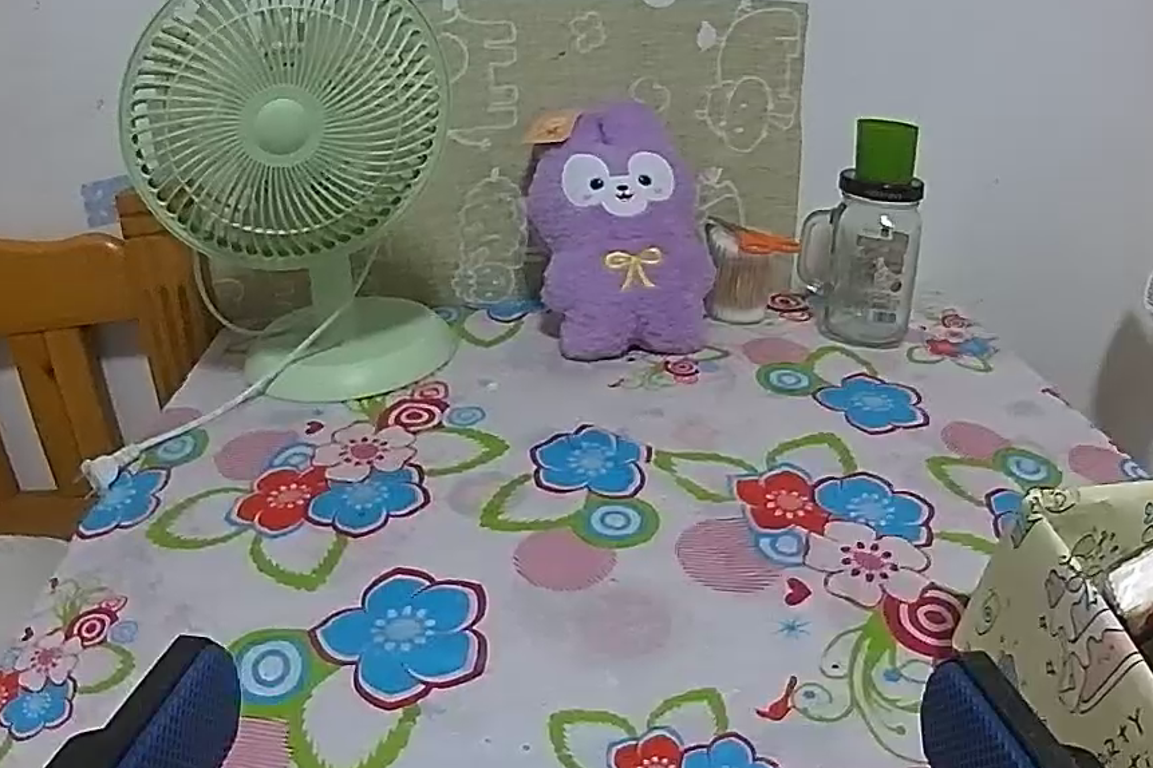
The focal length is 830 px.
Compared with the purple plush toy, the pale yellow patterned box at 1038,612 sits to the right in the photo.
The horizontal direction the green desk fan must move in the image to reach the purple plush toy is right.
Vertical direction in the photo, the green desk fan to the purple plush toy: down.
Vertical direction of the pale yellow patterned box at 1038,612 from the green desk fan in the frame: down
toward the pale yellow patterned box at 1038,612, the camera-relative depth direction for the green desk fan: closer
